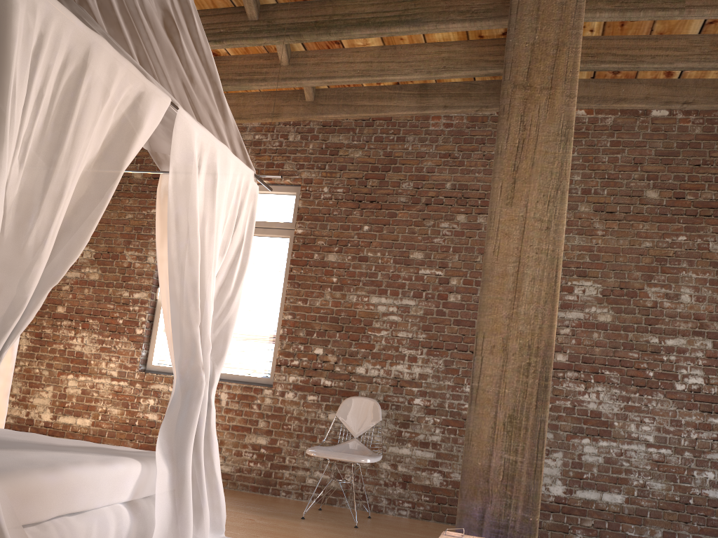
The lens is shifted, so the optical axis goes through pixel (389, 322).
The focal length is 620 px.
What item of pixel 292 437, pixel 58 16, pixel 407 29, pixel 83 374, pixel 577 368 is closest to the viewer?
pixel 58 16

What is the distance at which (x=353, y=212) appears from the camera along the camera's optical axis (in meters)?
5.28

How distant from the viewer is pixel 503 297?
2.28 metres

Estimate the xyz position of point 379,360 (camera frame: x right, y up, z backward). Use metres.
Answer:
(-0.08, -0.31, -5.06)

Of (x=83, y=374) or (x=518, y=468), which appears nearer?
(x=518, y=468)

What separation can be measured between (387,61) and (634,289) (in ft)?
8.40

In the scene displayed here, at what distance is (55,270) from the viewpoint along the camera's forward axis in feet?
7.04

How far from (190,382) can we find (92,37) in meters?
1.65

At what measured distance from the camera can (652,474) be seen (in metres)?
4.50

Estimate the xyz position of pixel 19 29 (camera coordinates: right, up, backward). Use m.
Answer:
(-1.13, 0.89, -1.88)

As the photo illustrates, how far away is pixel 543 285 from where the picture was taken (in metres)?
2.26

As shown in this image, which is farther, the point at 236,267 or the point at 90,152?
the point at 236,267

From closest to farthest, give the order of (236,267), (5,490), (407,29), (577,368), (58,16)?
(58,16) → (5,490) → (236,267) → (407,29) → (577,368)

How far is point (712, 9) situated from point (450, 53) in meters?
1.74

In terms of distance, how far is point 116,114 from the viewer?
240cm

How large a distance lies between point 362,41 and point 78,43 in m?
2.94

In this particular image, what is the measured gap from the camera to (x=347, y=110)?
536cm

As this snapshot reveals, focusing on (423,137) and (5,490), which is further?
(423,137)

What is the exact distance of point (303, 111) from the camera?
5455 mm

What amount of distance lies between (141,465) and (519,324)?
76.2 inches

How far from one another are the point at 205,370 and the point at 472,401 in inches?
61.6

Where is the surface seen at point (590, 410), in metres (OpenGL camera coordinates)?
(1.51, -0.67, -4.65)

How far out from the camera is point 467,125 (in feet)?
17.0
